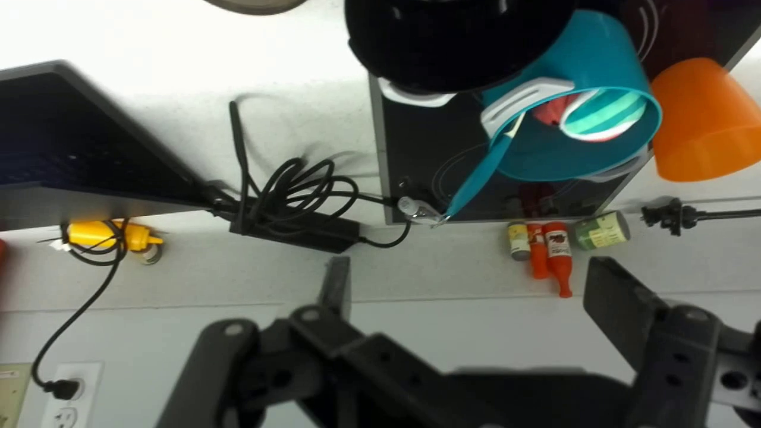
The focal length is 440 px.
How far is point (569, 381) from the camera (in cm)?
9.2
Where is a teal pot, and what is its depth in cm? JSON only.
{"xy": [596, 59], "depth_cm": 27.0}
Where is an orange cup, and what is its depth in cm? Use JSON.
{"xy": [704, 121], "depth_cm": 31.5}
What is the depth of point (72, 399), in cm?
62.3
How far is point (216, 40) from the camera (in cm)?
33.9
